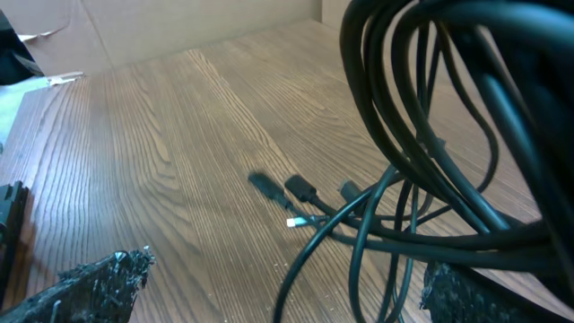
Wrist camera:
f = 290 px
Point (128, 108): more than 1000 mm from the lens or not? no
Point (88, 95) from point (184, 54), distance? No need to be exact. I get 259 mm.
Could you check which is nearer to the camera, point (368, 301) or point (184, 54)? Pretty sure it's point (368, 301).
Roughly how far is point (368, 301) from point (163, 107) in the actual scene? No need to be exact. The distance is about 504 mm.
